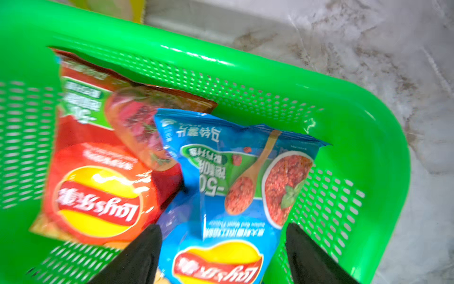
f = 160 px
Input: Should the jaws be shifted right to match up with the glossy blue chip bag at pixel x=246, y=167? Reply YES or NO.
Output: YES.
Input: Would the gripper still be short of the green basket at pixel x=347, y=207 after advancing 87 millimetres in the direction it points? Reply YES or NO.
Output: NO.
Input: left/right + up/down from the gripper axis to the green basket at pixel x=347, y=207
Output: 110 millimetres right, 25 millimetres down.
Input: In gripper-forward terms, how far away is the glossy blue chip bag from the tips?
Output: 47 millimetres.
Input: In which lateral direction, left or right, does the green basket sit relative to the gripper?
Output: Right.
